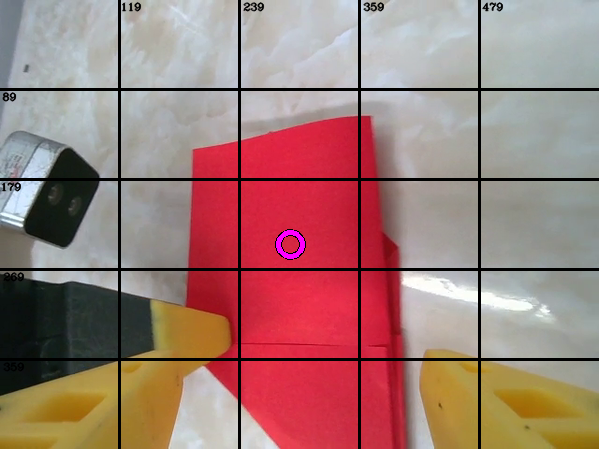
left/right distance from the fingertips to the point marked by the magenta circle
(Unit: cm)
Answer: 0.5 left
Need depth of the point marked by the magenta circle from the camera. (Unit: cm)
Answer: 16.8
